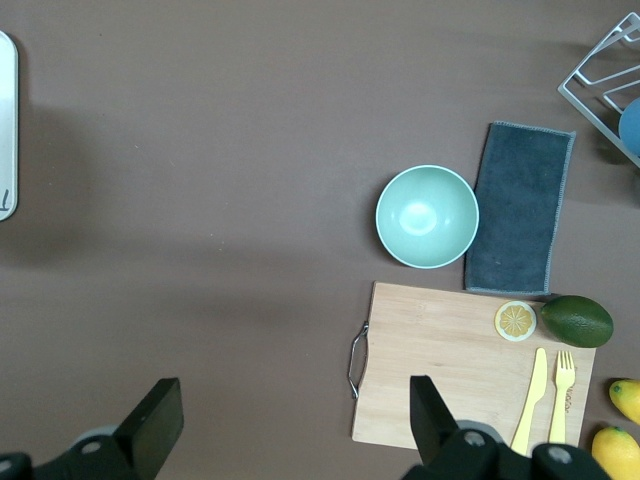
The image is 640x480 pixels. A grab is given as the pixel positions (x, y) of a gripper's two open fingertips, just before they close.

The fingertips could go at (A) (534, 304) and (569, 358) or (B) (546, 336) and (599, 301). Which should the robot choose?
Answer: B

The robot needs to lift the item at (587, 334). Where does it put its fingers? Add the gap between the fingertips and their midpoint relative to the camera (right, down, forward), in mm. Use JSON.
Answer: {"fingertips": [[559, 349], [586, 289]], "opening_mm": 87, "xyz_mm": [334, 104, 512]}

